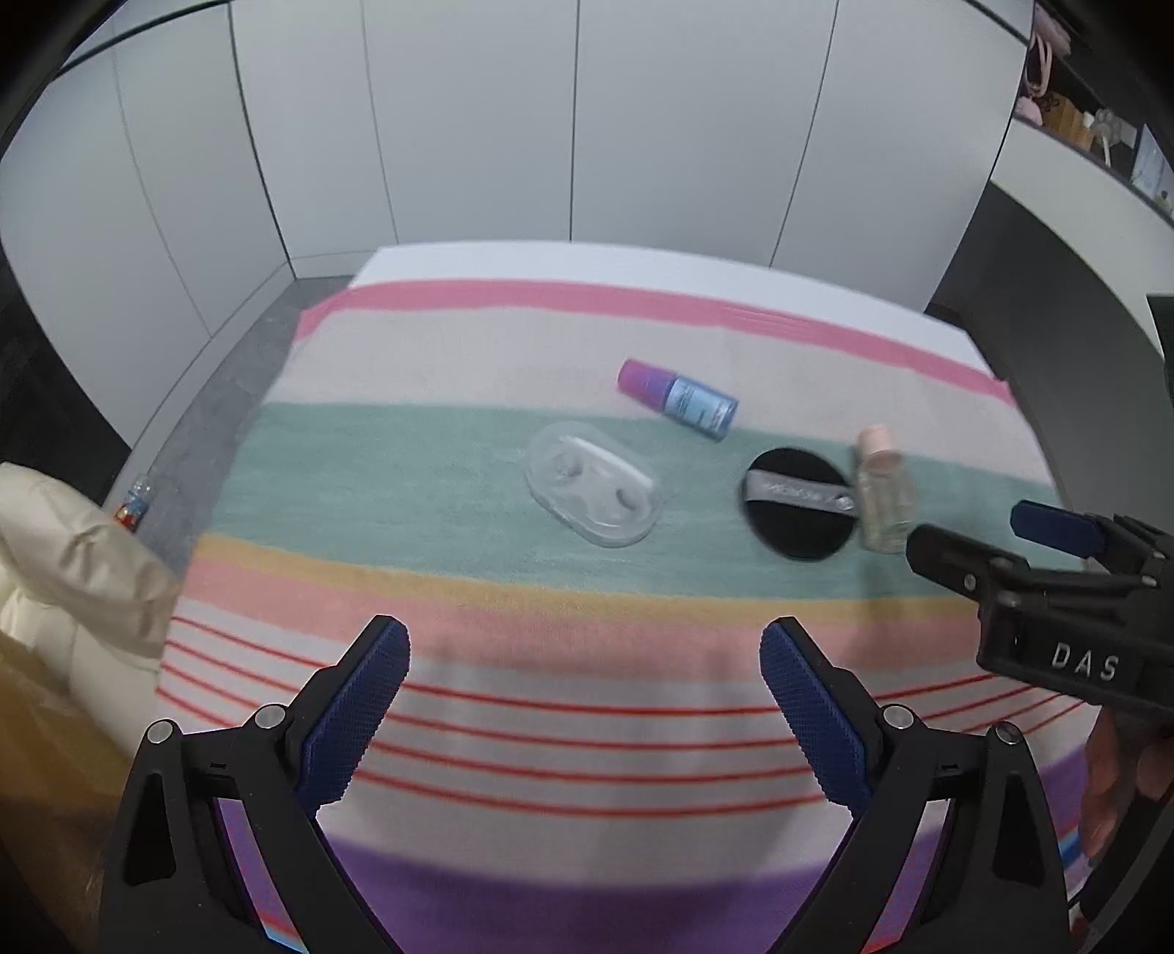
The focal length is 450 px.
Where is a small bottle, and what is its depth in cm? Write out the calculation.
Pixel: (682, 398)
Endpoints: (620, 369), (731, 421)
Span in the image = sqrt((731 - 620)**2 + (421 - 369)**2) = 123 px
True span ~ 5.7 cm
Distance from the camera = focal length * true span / span in the image = 450 * 5.7 / 123 = 20.9 cm
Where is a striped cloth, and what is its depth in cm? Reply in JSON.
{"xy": [585, 770], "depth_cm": 12.9}
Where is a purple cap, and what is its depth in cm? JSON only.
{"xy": [646, 382], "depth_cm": 20.4}
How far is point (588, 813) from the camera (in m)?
0.12
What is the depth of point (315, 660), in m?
0.14
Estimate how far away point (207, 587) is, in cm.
14.8
